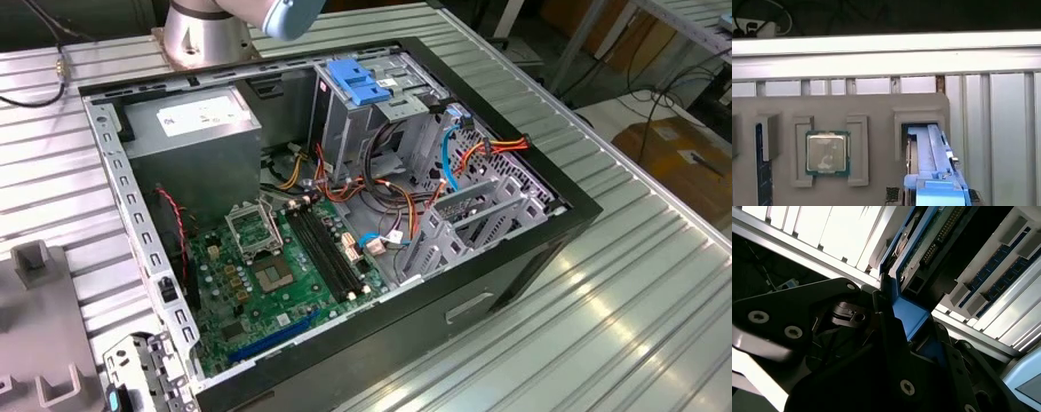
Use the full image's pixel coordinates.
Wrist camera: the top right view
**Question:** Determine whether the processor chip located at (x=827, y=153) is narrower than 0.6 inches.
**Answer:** no

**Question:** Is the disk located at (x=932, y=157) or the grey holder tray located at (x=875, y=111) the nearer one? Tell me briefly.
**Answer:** The disk.

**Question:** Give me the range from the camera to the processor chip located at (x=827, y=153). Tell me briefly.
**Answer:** About 11.5 inches.

